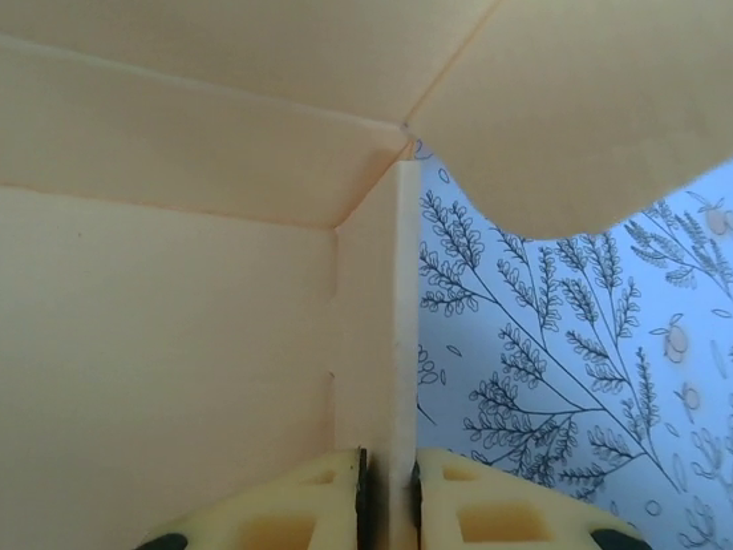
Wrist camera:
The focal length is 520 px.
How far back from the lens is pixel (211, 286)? about 0.114 m
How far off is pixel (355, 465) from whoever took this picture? about 0.082 m
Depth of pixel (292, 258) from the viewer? about 0.123 m
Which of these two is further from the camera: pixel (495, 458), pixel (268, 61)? pixel (495, 458)
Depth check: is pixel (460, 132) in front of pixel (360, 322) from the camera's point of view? yes
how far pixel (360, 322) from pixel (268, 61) about 0.052 m
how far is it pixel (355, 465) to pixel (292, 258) about 0.055 m
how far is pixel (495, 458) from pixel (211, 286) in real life about 0.085 m
